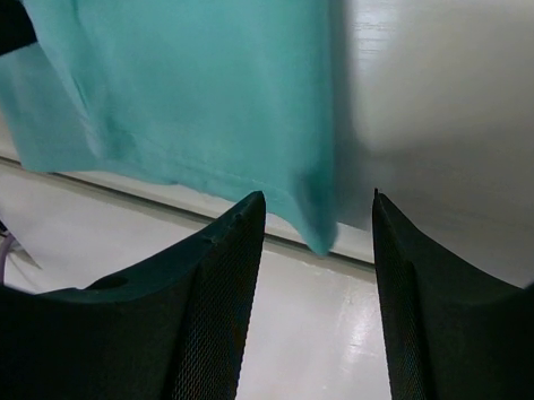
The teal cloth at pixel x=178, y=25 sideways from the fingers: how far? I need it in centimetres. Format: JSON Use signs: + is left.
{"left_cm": 4.8}
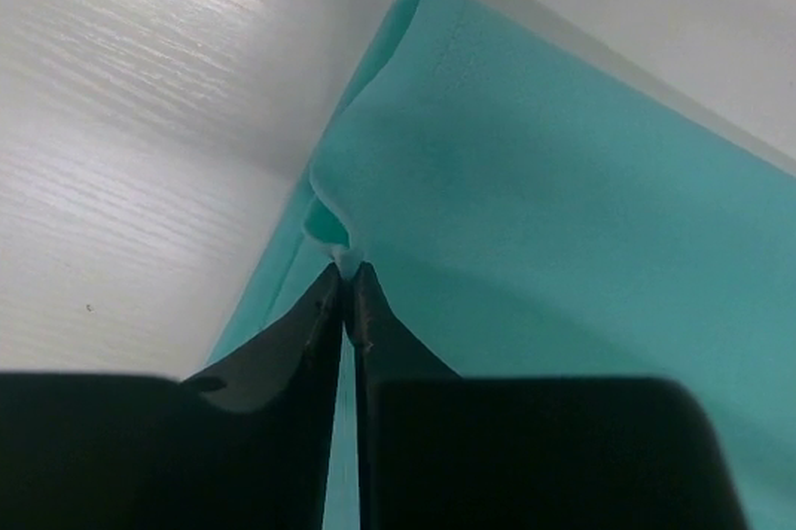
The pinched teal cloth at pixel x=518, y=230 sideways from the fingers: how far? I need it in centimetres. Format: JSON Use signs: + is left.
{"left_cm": -5.3}
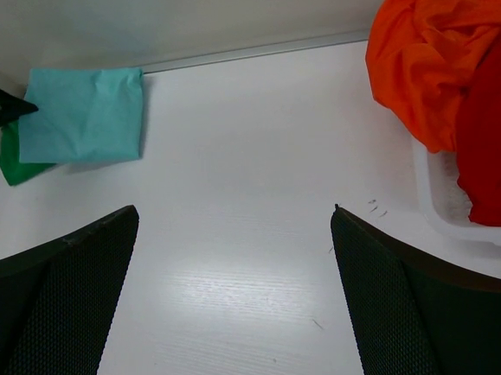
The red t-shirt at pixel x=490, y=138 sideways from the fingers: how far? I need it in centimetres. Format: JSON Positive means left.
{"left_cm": -27.2}
